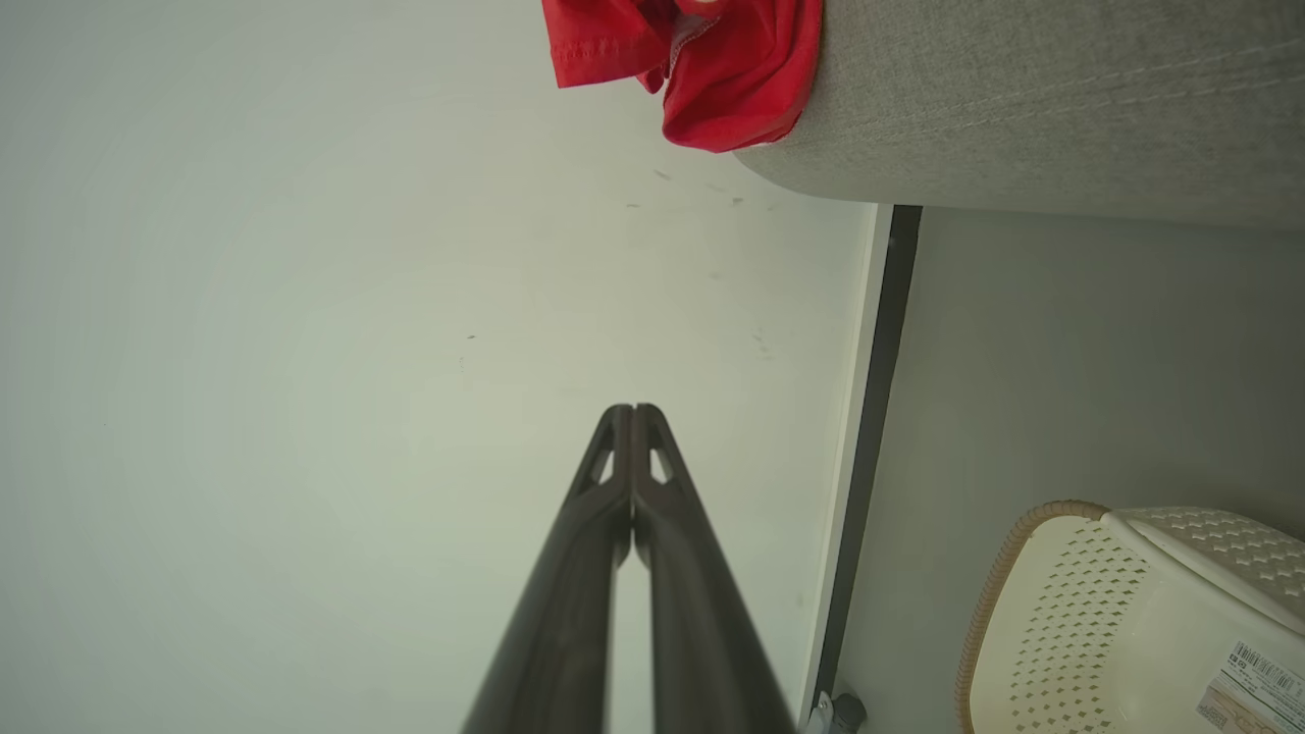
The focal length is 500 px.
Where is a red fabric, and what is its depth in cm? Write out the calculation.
Pixel: (740, 74)
Edges: (556, 75), (813, 75)
Apparent size = 813 - 556 = 257 px
Real size ≈ 12.3 cm
Distance from the camera = focal length * real size / apparent size = 500 * 12.3 / 257 = 23.9 cm
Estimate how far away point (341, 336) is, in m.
0.597
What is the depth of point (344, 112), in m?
0.500
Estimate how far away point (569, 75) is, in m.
0.228
